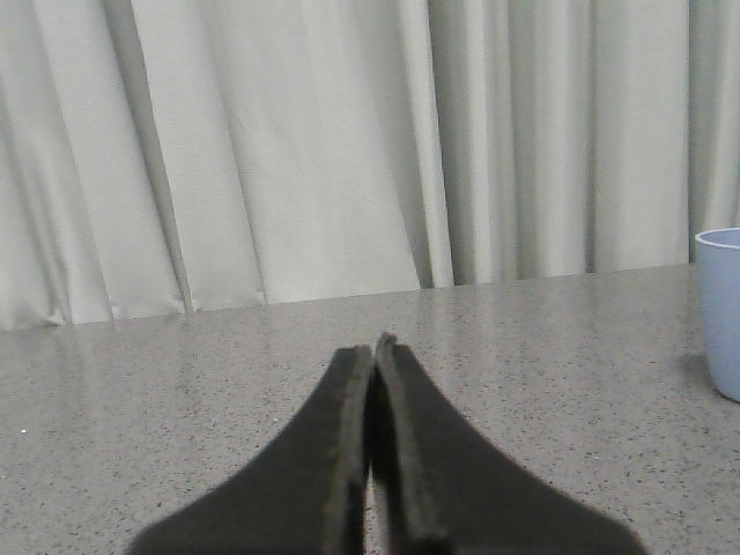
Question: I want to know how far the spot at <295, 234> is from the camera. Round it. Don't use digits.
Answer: Twenty-seven inches.

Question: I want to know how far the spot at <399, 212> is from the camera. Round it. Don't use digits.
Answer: Twenty-eight inches.

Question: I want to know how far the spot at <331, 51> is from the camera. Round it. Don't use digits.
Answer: Twenty-five inches.

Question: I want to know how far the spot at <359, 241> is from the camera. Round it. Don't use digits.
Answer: Twenty-seven inches.

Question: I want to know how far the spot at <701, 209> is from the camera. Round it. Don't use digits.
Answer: Twenty-nine inches.

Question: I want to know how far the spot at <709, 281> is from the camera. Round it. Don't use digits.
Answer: Fourteen inches.

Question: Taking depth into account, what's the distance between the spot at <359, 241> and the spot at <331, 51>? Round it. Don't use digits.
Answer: Nine inches.

